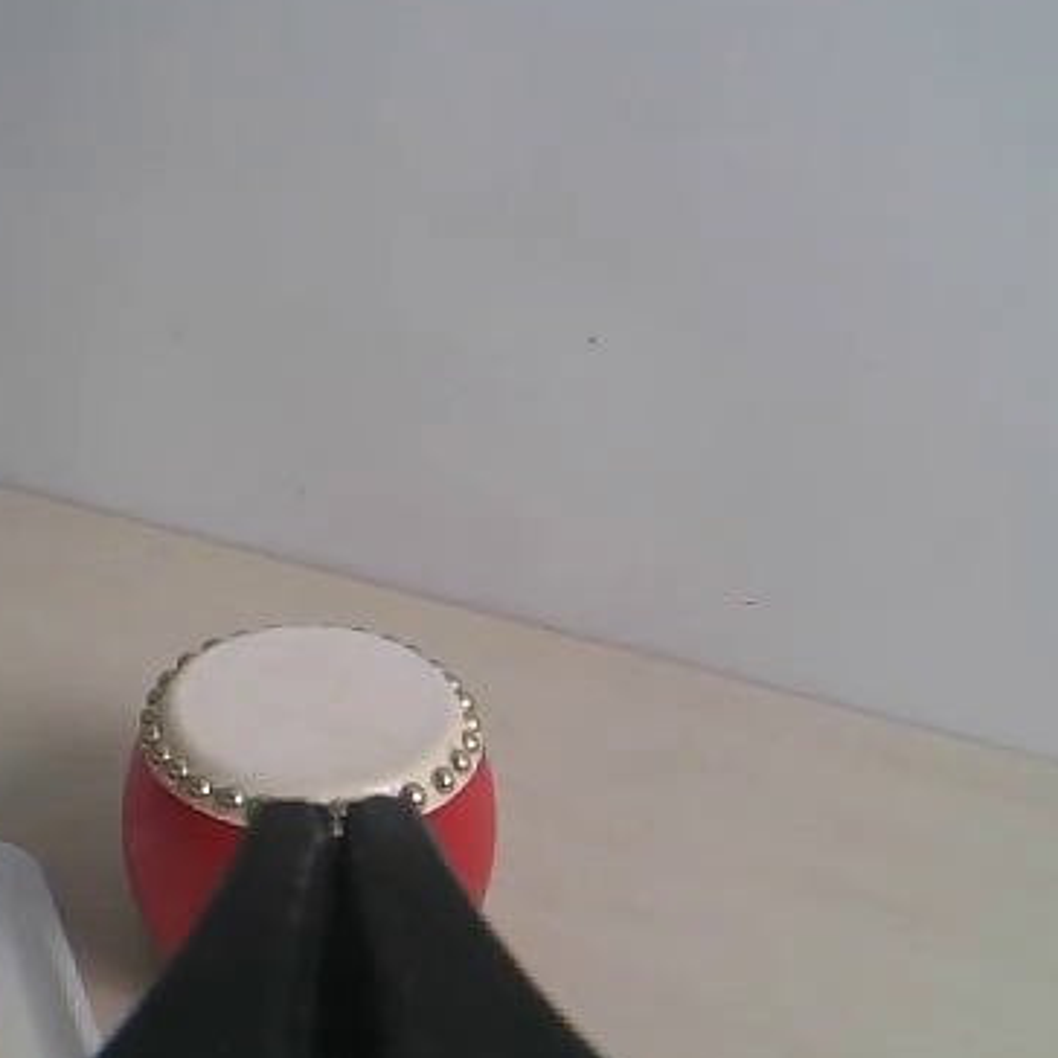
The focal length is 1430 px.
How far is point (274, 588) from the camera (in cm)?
78.8
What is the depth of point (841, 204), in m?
0.621
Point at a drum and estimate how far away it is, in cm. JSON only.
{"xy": [332, 716], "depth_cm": 51.5}
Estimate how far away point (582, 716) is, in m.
0.691
